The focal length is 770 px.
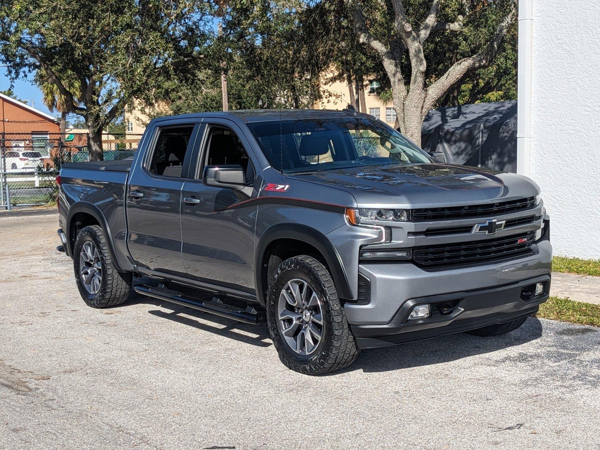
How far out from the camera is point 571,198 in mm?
10812

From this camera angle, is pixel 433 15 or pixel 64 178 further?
pixel 433 15

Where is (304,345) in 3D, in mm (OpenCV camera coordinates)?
(32, 904, 5809)

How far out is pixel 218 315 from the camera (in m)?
7.64

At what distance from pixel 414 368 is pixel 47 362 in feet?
9.74

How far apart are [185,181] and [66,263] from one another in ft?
18.5

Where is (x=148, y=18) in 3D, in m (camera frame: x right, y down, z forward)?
(-3.83, -5.22, 19.62)

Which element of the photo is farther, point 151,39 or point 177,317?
point 151,39

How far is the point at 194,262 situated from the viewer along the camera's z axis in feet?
22.5

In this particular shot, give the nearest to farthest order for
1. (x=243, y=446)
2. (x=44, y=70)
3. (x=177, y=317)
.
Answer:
(x=243, y=446) → (x=177, y=317) → (x=44, y=70)

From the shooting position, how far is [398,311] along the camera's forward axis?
17.0 ft

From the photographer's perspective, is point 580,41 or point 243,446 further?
point 580,41

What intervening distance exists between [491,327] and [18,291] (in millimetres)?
5903

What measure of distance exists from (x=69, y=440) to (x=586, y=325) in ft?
15.8

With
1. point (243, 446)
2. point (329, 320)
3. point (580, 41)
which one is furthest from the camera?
point (580, 41)

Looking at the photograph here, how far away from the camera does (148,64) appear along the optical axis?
18828 mm

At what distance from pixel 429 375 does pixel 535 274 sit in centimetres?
113

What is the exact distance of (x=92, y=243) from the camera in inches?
330

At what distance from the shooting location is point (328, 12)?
20016 millimetres

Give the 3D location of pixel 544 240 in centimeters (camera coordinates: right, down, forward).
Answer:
(194, 12, 616)

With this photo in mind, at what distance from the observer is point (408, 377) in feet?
18.6

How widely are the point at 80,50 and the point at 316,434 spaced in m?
18.4

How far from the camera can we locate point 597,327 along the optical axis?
7.14 meters
